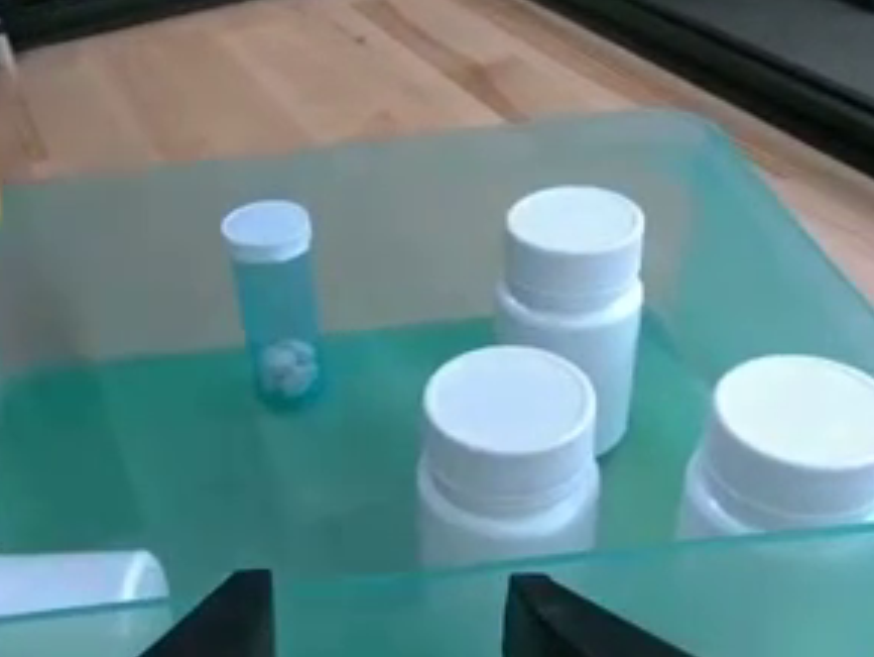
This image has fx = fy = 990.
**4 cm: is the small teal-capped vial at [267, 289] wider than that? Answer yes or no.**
No.

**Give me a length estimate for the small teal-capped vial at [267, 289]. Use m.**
Approx. 0.06 m.

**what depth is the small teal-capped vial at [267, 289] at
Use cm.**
Approx. 29 cm.

